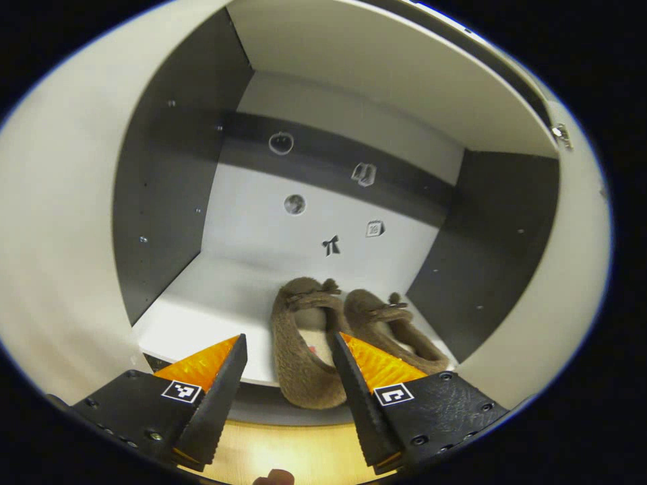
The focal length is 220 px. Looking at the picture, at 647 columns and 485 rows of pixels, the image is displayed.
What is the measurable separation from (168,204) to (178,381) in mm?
206

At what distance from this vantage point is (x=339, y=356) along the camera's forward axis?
11.9 centimetres

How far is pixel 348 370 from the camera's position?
0.097 metres

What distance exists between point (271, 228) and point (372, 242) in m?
0.188

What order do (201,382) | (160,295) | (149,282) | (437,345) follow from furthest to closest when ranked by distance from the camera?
(437,345), (160,295), (149,282), (201,382)

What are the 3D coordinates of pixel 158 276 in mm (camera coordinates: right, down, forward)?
(-197, 47, 201)

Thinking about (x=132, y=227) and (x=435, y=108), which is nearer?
(x=132, y=227)

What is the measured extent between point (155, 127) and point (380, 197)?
343mm

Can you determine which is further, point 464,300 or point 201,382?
point 464,300

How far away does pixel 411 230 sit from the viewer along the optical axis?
0.398 metres

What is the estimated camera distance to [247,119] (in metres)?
0.274

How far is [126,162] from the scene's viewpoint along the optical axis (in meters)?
0.089

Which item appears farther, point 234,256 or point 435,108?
point 234,256

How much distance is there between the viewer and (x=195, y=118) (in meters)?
0.164

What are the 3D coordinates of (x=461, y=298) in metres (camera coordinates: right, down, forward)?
(0.239, 0.104, 0.301)

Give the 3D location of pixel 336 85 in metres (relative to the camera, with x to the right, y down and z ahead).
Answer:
(0.032, -0.289, 0.262)

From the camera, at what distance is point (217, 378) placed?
72 mm

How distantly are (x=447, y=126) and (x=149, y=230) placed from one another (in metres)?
0.479

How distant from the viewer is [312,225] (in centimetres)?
37.2

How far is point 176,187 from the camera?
0.194 meters

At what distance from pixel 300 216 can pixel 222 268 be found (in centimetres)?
17.3

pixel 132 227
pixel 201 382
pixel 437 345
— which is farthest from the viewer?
pixel 437 345

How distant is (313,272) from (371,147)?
280 mm
